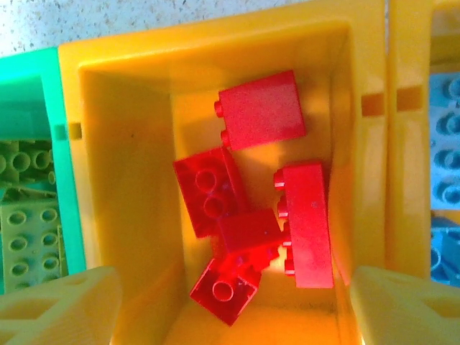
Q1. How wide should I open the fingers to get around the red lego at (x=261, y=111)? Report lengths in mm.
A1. 38mm

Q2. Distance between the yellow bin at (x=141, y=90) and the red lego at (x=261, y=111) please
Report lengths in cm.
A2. 6.5cm

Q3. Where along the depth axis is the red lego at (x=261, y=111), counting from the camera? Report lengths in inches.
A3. 5.5in

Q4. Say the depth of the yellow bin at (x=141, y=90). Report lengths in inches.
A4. 5.9in

